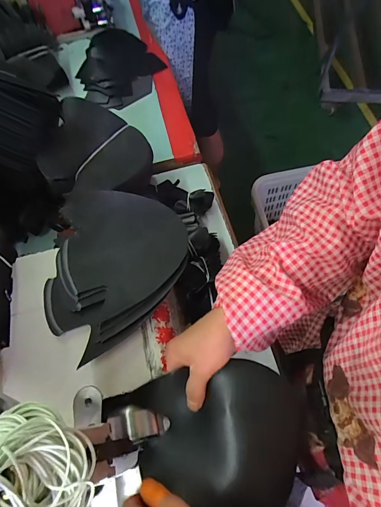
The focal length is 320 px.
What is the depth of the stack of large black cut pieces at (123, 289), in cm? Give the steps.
Edges: (82, 191), (82, 366)
Physical size ≈ 23.8 cm
Size in the image = 366 − 191 = 175 px
Distance = focal length × physical size ÷ size in the image = 320 × 23.8 ÷ 175 = 43.5 cm
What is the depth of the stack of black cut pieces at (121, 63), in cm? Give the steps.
Edges: (85, 49), (150, 92)
Physical size ≈ 20.6 cm
Size in the image = √((150 − 85)² + (92 − 49)²) = 78 px
Distance = focal length × physical size ÷ size in the image = 320 × 20.6 ÷ 78 = 84.5 cm
